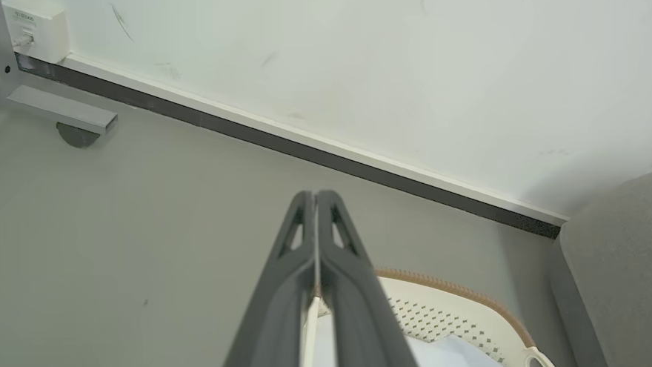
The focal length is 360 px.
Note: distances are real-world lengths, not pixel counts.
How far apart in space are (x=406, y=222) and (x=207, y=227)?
1.286 feet

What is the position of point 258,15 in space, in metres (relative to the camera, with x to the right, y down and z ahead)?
(-0.111, -0.275, 0.576)

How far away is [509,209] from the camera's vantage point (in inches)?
31.86

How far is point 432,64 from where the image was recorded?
24.06 inches

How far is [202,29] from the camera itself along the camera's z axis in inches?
23.51

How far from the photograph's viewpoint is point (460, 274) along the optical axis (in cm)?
69.9

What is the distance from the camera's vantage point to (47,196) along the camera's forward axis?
1.739ft

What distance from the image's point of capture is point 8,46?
49.8 cm

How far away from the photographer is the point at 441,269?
0.690m

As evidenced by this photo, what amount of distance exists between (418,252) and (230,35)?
0.525 m

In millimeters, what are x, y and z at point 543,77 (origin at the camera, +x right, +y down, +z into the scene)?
(363, -177, 608)

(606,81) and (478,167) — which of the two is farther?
(478,167)

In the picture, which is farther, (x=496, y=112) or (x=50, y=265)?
(x=496, y=112)

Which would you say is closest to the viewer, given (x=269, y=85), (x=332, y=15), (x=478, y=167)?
(x=332, y=15)

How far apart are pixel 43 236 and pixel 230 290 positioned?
279mm

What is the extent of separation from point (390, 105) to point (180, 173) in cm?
40.6

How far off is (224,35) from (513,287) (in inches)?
28.24

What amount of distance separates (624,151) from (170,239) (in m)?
0.835

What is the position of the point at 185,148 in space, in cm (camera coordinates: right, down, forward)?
(-27.4, -6.8, 68.8)

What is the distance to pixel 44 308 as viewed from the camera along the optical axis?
435 mm

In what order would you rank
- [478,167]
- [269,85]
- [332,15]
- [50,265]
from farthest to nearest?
[478,167]
[269,85]
[332,15]
[50,265]

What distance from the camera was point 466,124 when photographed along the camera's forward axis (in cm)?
68.4
